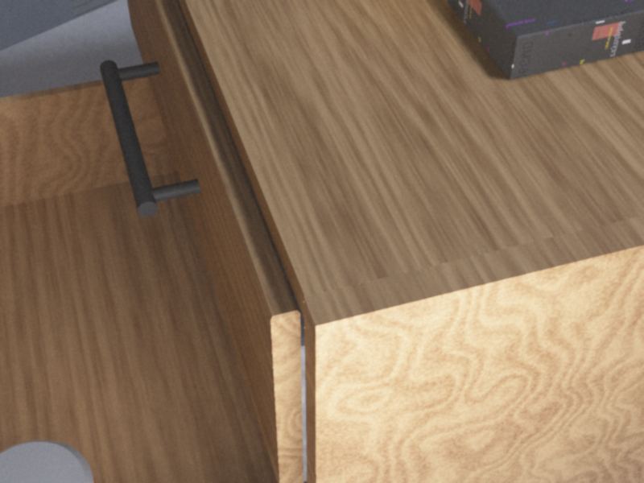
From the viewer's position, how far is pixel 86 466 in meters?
0.511

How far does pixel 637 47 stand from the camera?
1.531 ft

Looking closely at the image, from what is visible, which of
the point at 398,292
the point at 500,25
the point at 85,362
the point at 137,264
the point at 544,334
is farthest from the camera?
the point at 137,264

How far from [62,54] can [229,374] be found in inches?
18.66

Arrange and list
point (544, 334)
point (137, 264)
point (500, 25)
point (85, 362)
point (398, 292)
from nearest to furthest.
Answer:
point (398, 292), point (544, 334), point (500, 25), point (85, 362), point (137, 264)

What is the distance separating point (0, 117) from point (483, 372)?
0.502 m

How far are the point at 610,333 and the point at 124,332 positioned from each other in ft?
1.362

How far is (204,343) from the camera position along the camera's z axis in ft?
2.359

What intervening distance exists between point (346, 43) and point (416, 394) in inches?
7.05

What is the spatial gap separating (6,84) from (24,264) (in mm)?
276

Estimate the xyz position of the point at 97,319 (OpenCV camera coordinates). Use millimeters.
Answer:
(-172, 60, 735)

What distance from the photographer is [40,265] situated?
77.4 centimetres

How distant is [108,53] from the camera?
1.009m

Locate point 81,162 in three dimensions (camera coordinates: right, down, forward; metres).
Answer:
(-0.204, -0.067, 0.813)

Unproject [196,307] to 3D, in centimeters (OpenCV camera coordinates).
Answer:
(-9.8, 5.1, 74.4)

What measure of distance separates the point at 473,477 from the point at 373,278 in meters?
0.159

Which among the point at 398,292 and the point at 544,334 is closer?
the point at 398,292

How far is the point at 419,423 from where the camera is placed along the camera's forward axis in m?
0.420

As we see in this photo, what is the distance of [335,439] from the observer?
1.338ft

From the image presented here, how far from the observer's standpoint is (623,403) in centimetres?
46.8

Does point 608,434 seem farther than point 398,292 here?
Yes

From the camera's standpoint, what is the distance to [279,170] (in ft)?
1.341

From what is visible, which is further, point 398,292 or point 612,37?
point 612,37
